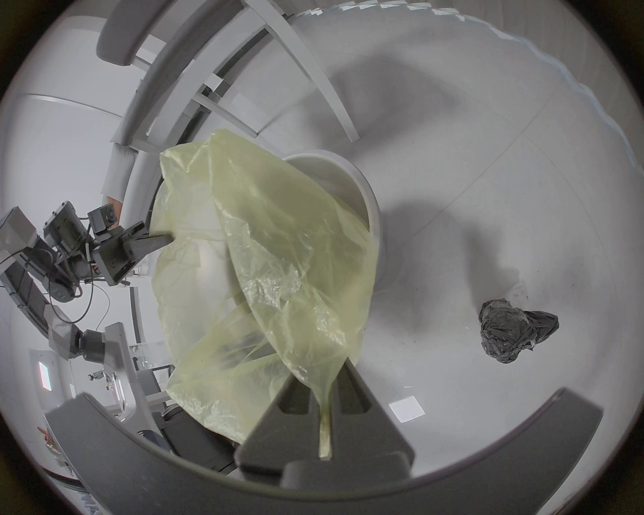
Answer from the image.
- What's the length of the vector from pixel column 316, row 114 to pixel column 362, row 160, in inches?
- 11.3 in
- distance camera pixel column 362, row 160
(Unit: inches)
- 16.0 in
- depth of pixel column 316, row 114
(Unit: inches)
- 19.6 in
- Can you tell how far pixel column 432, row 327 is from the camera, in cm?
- 30.5 cm
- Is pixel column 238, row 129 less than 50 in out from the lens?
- yes
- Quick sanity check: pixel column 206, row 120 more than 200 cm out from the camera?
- no
